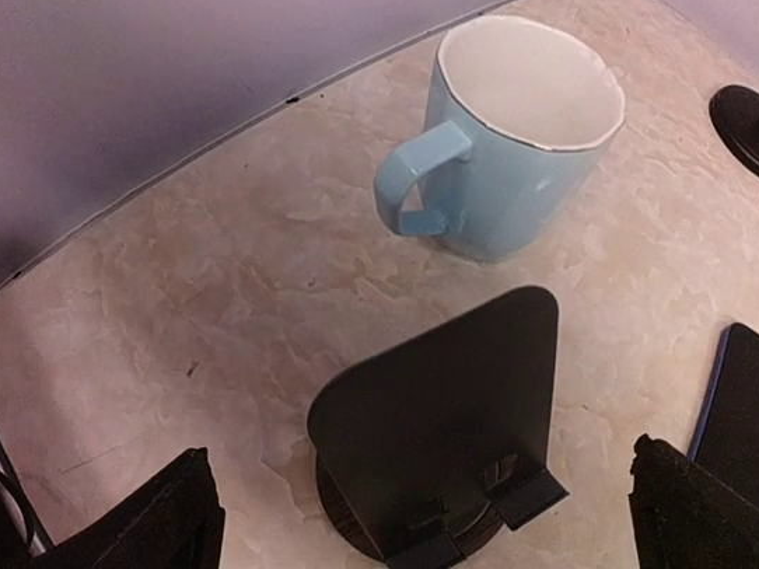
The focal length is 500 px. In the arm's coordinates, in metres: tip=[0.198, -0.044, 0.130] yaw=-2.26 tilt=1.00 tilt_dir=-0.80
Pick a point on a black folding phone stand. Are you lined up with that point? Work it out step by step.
Black folding phone stand: pixel (427, 435)
Spot straight below the gripper: (404, 483)
Offset right in the image ≈ 0.004 m
Offset up in the image ≈ 0.012 m
Image right, in the arm's axes = (cos(yaw), sin(yaw)) = (cos(-2.26), sin(-2.26)) = (-0.636, -0.772)
Image up, in the arm's axes = (-sin(yaw), cos(yaw)) = (0.772, -0.636)
Move = offset right × image right + offset up × image up = 0.004 × (-0.636, -0.772) + 0.012 × (0.772, -0.636) = (0.007, -0.011) m
Goal = tip + move = (0.198, -0.044) + (0.007, -0.011) = (0.205, -0.055) m
Length of the move = √(0.007² + (-0.011)²) = 0.013 m
Lined up (within 0.02 m)? 0.013 < 0.02, so yes
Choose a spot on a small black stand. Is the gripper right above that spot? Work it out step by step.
Small black stand: pixel (755, 128)
Spot straight below the gripper: (404, 483)
Offset right in the image ≈ 0.327 m
Offset up in the image ≈ 0.258 m
Image right, in the arm's axes = (cos(yaw), sin(yaw)) = (cos(-2.26), sin(-2.26)) = (-0.636, -0.772)
Image up, in the arm's axes = (-sin(yaw), cos(yaw)) = (0.772, -0.636)
Move = offset right × image right + offset up × image up = 0.327 × (-0.636, -0.772) + 0.258 × (0.772, -0.636) = (-0.009, -0.417) m
Goal = tip + move = (0.198, -0.044) + (-0.009, -0.417) = (0.189, -0.461) m
Length of the move = √((-0.009)² + (-0.417)²) = 0.417 m
Lined up (within 0.02 m)? 0.417 ≥ 0.02, so no
